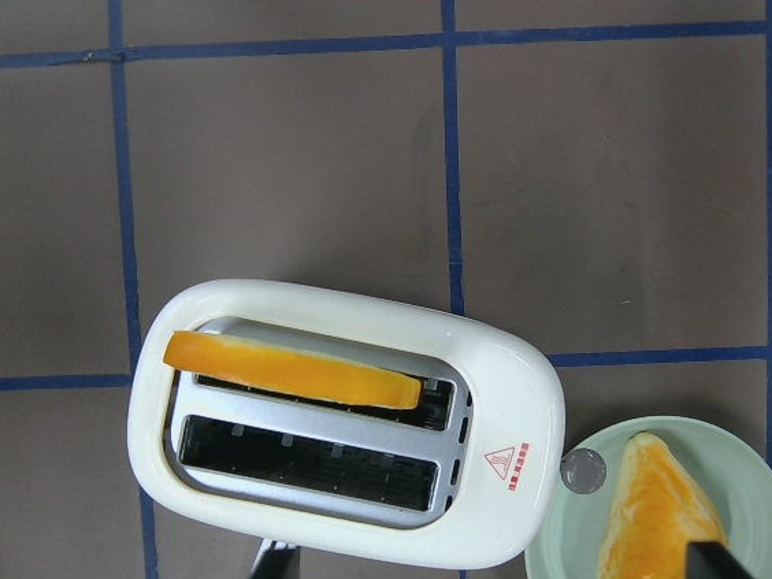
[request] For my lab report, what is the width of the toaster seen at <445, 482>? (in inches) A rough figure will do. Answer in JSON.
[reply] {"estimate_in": 5}
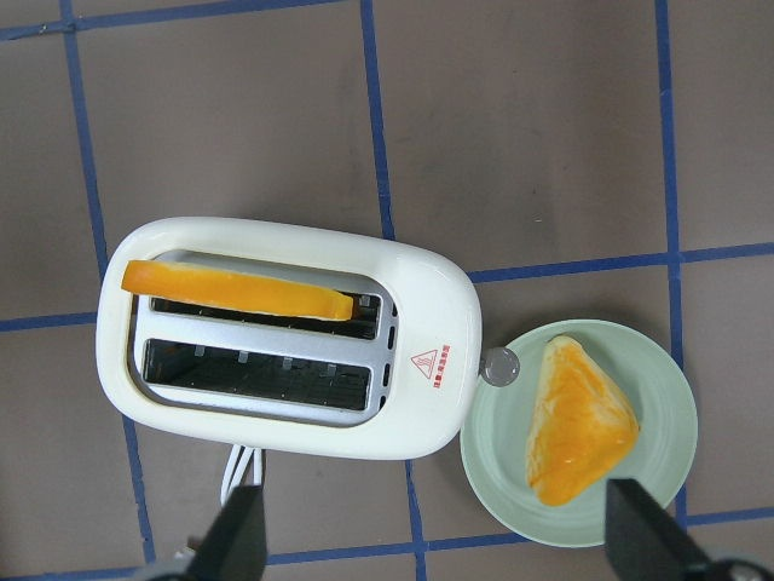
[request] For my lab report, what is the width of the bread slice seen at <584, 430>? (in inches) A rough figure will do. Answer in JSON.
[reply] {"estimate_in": 3}
